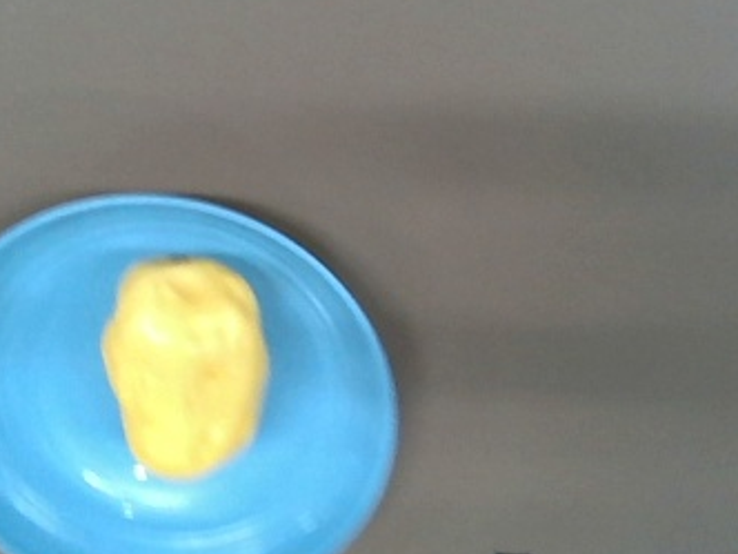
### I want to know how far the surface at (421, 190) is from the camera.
34.9 centimetres

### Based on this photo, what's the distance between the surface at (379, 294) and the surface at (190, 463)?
10.4 centimetres

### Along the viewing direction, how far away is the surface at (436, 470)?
39.7 centimetres

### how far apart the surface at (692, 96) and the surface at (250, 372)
20.1 centimetres

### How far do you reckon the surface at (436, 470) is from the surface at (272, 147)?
16.6 centimetres

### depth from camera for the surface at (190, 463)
32.9 centimetres

